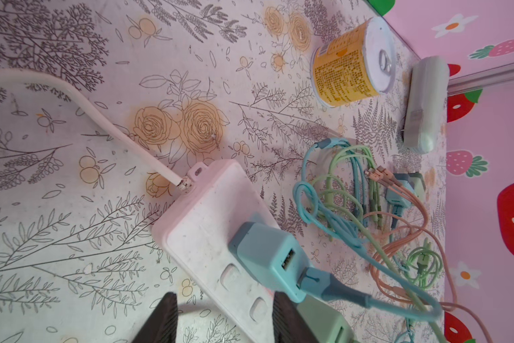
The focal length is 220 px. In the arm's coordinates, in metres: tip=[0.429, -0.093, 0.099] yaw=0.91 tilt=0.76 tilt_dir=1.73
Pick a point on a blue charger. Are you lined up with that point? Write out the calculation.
Blue charger: at (270, 260)
Going straight down, the gripper lands at: (159, 255)
Error right in the image ≈ 0.042 m
Error up in the image ≈ 0.008 m (measured in the arm's xy plane; from this camera angle, the point appears below the landing spot)
Image right, in the arm's axes = (cos(yaw), sin(yaw)) = (cos(0.91), sin(0.91)) = (0.614, 0.790)
Image up, in the arm's axes = (-sin(yaw), cos(yaw)) = (-0.790, 0.614)
Move = error right · image right + error up · image up = 0.042 · (0.614, 0.790) + 0.008 · (-0.790, 0.614) = (0.019, 0.038) m
New position = tip + move = (0.429, -0.093) + (0.019, 0.038) = (0.448, -0.055) m
Distance to move = √(0.019² + 0.038²) = 0.042 m
Lined up (within 0.02 m)? 0.042 ≥ 0.02, so no
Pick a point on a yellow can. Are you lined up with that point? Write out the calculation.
Yellow can: at (346, 68)
Going straight down, the gripper lands at: (159, 255)
Error right in the image ≈ 0.181 m
Error up in the image ≈ 0.165 m
Image right, in the arm's axes = (cos(yaw), sin(yaw)) = (cos(0.91), sin(0.91)) = (0.614, 0.790)
Image up, in the arm's axes = (-sin(yaw), cos(yaw)) = (-0.790, 0.614)
Move = error right · image right + error up · image up = 0.181 · (0.614, 0.790) + 0.165 · (-0.790, 0.614) = (-0.019, 0.244) m
New position = tip + move = (0.429, -0.093) + (-0.019, 0.244) = (0.410, 0.151) m
Distance to move = √((-0.019)² + 0.244²) = 0.245 m
Lined up (within 0.02 m)? 0.245 ≥ 0.02, so no
